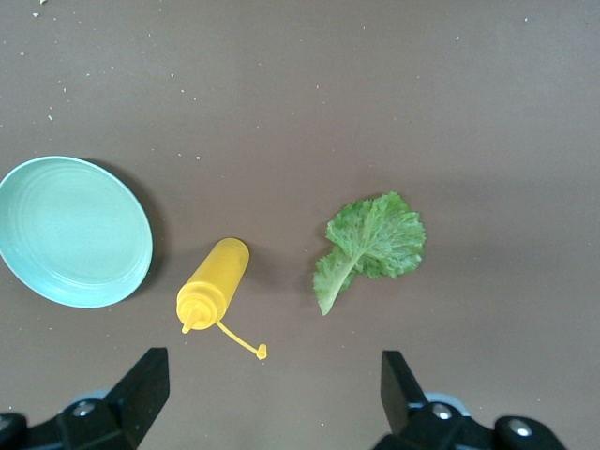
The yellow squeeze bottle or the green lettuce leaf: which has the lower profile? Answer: green lettuce leaf
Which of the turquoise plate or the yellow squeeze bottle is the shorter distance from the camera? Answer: yellow squeeze bottle
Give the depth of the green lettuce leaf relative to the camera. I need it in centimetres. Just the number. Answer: 44.6
